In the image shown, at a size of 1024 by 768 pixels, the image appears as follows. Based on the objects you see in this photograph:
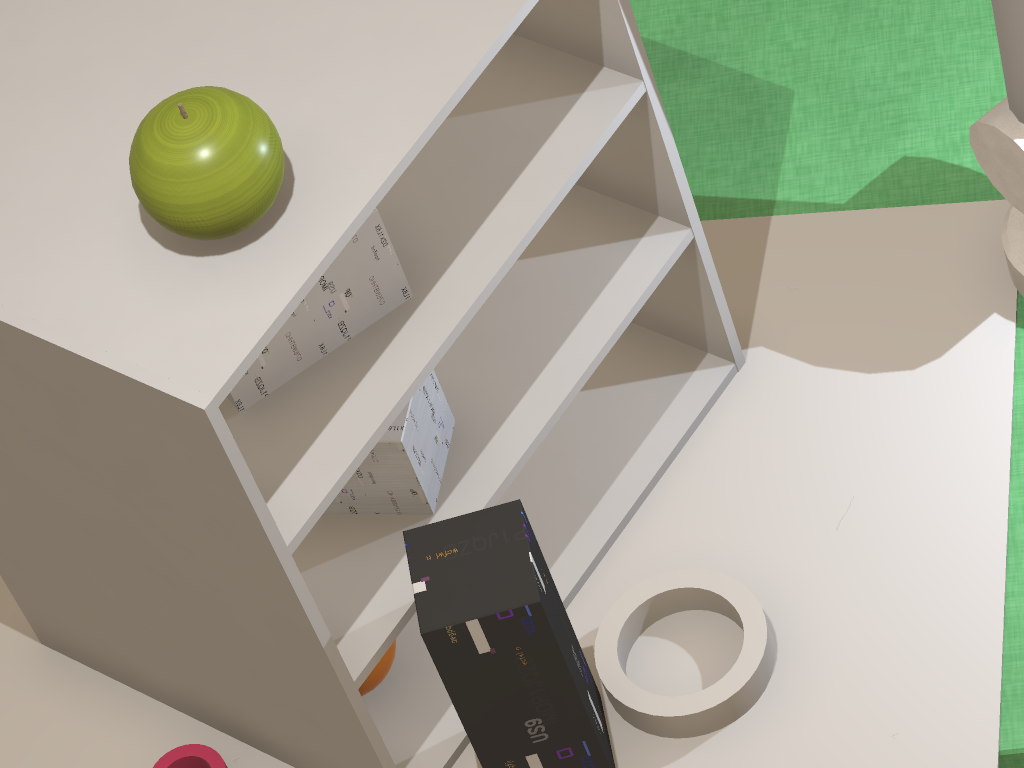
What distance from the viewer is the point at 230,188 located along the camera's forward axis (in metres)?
2.104

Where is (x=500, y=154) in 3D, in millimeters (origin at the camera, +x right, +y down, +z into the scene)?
(-7, -130, 2327)

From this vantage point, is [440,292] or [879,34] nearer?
[440,292]

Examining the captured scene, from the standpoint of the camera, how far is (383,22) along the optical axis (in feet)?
7.289

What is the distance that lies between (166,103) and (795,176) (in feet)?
2.049

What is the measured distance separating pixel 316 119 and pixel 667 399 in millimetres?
428

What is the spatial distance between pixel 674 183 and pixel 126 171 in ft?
1.198

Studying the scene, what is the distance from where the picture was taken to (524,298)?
2436mm

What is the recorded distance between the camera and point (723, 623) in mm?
2436

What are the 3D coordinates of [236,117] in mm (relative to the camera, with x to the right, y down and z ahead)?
(-141, -137, 2111)

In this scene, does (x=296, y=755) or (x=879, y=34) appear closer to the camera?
(x=296, y=755)

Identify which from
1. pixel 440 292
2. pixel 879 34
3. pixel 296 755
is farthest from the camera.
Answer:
pixel 879 34

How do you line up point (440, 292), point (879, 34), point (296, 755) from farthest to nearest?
1. point (879, 34)
2. point (296, 755)
3. point (440, 292)

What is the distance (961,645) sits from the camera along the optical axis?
2.387 meters

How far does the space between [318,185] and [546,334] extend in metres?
0.292

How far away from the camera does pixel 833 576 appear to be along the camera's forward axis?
7.998ft

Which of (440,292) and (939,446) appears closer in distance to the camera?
(440,292)

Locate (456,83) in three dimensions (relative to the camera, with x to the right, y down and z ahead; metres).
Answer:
(-0.029, -0.159, 2.182)

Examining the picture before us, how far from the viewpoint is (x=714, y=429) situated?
252.5cm

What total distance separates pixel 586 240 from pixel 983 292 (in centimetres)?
26.3

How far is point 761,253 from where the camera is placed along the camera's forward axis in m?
2.600

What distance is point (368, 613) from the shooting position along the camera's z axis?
7.624 ft

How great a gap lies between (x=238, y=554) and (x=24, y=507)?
0.199m
